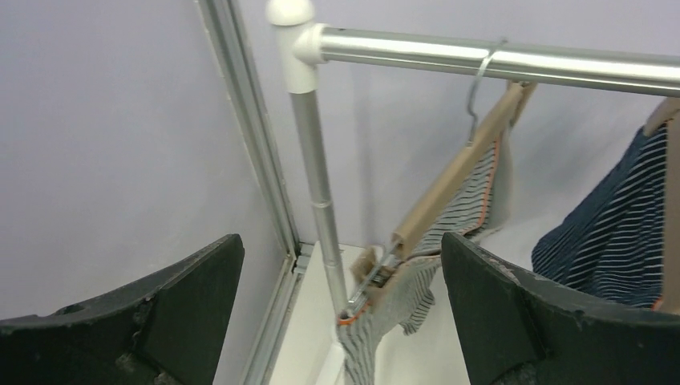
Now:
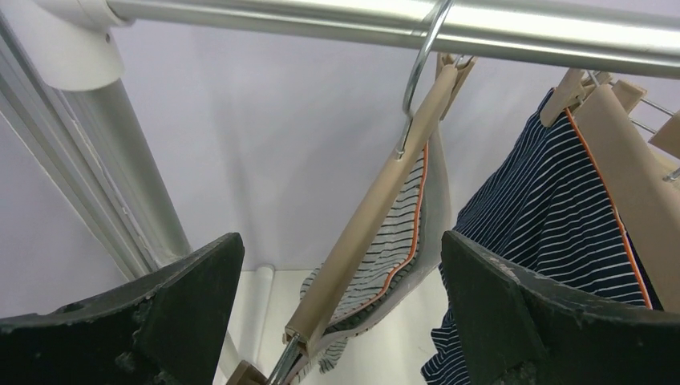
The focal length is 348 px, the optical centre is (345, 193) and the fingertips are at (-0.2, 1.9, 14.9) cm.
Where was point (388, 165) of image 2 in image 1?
[461, 152]
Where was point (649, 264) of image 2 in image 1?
out of view
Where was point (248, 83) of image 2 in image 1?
[381, 93]
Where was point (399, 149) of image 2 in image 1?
[469, 140]
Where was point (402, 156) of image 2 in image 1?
[472, 144]
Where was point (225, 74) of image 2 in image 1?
[366, 86]
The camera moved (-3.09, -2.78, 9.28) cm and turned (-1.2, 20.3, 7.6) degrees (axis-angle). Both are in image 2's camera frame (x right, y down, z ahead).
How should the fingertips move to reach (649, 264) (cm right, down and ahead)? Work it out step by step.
Match in image 1: out of view, so can't triangulate
Depth by eye ≈ 17.8 cm
Right of the camera ≈ 15.8 cm
Down from the camera ≈ 3.7 cm
From the fingertips = (right, down, depth) - fingertips = (15.8, 3.7, 17.8) - (-0.2, 1.9, 14.9) = (16.0, 1.8, 2.9) cm
Between the fingers? no
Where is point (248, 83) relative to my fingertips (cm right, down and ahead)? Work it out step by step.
Match in image 1: (381, 93)
Lens distortion: small
Without the rotation = (381, 93) rotated by (1.2, -20.3, -7.6) degrees = (241, 86)
Parallax in x = 241 - 248 = -7 px, too small to triangulate
Depth by eye ≈ 33.6 cm
Right of the camera ≈ -9.5 cm
Down from the camera ≈ -10.7 cm
From the fingertips = (right, down, depth) - fingertips = (-9.5, -10.7, 33.6) - (-0.2, 1.9, 14.9) = (-9.3, -12.6, 18.7) cm
Between the fingers? no
